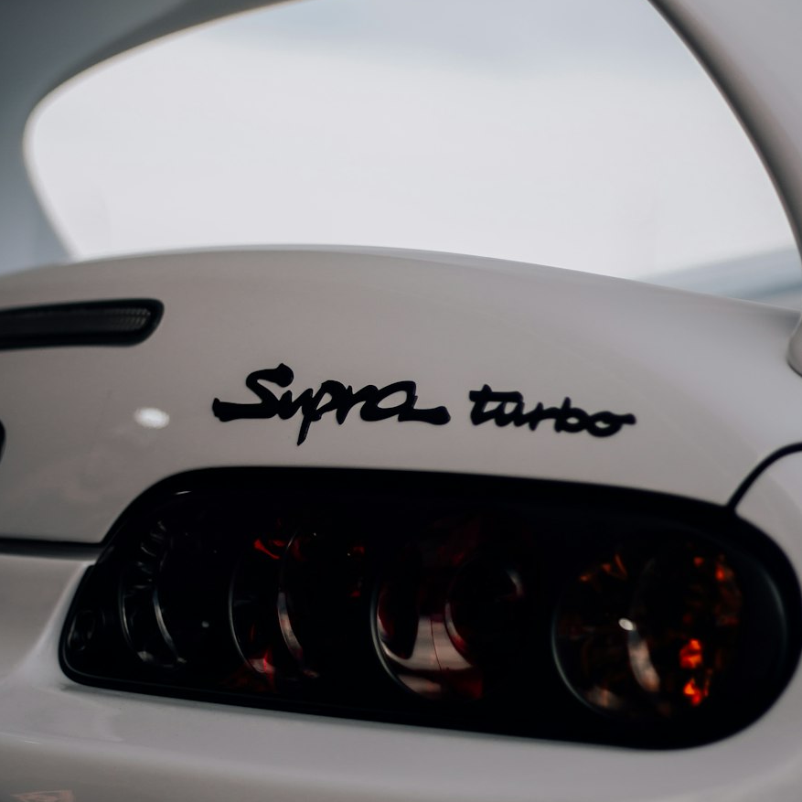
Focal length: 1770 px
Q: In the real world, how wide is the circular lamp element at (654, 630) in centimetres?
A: 11.5
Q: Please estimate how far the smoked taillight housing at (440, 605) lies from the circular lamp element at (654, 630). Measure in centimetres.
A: 13.1
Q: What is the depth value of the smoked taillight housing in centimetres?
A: 105.5
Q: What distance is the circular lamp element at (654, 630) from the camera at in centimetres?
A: 100.6
